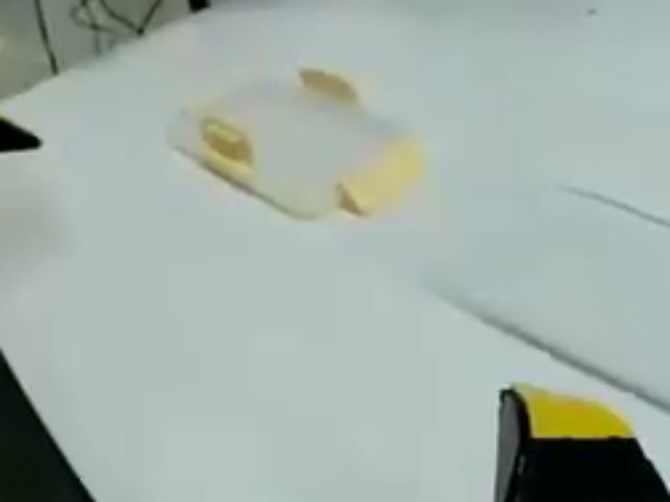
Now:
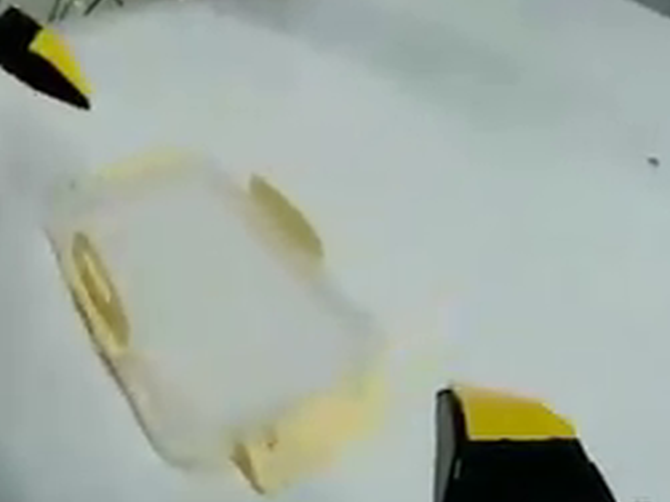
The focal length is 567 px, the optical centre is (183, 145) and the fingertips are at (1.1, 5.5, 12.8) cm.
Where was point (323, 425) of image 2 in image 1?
[390, 175]
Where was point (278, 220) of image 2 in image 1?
[325, 89]
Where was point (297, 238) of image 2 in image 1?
[339, 93]
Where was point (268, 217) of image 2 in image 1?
[318, 92]
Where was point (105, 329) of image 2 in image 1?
[235, 165]
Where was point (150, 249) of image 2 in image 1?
[252, 116]
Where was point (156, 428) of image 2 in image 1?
[284, 203]
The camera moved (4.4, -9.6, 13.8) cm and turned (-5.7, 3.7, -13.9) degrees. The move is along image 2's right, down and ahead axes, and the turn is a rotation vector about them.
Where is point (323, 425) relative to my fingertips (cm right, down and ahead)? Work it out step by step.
Same point in image 1: (390, 175)
Lens distortion: too large to triangulate
Estimated depth ≈ 19.6 cm
Right of the camera ≈ 5.4 cm
Down from the camera ≈ 10.9 cm
Offset = (right, down, depth) − fingertips = (5.4, 10.9, 19.6) − (1.1, 5.5, 12.8) = (4.3, 5.4, 6.8) cm
Between the fingers? no
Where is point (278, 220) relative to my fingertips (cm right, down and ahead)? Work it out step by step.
Same point in image 1: (325, 89)
Lens distortion: small
Corrected for the turn = (325, 89) rotated by (5.7, -3.7, 13.9) degrees = (304, 65)
Disparity in y = 65 − 220 = -155 px
Pixels from centre = 65 − 145 = -80 px
Depth = (focal length × move down − pixels from centre × move ahead) ÷ disparity = (567 × (-9.6) − (-80) × 13.8) ÷ (-155) = (-5443.2 − (-1104)) ÷ (-155) = -4339.2 ÷ (-155) = 28.0 cm
Right of the camera = (x − centre x) × depth ÷ focal length = (278 − 183) × 28.0 ÷ 567 = 4.7 cm
Down from the camera = (y − centre y) × depth ÷ focal length = (220 − 145) × 28.0 ÷ 567 = 3.7 cm
Offset = (right, down, depth) − fingertips = (4.7, 3.7, 28.0) − (1.1, 5.5, 12.8) = (3.6, -1.8, 15.2) cm
Between the fingers? no
